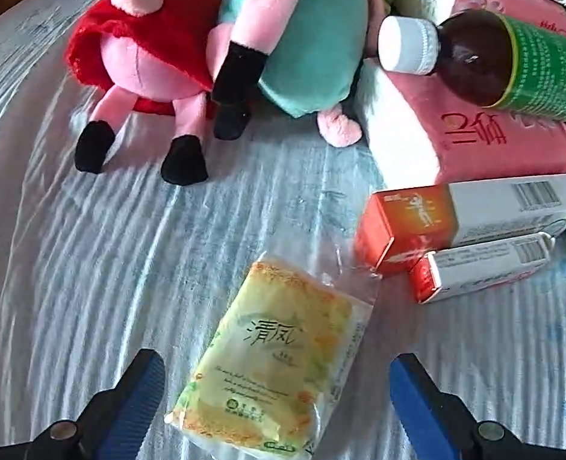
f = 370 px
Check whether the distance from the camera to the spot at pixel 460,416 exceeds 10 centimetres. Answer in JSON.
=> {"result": false}
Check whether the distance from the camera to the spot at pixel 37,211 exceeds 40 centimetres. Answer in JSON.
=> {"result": false}
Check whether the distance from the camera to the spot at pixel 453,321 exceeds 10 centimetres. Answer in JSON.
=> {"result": true}
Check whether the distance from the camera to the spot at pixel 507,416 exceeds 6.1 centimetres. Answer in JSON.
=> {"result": true}
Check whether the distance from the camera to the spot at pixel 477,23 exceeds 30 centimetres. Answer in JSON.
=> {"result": false}
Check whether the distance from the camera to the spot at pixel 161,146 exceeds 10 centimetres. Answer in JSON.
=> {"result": true}
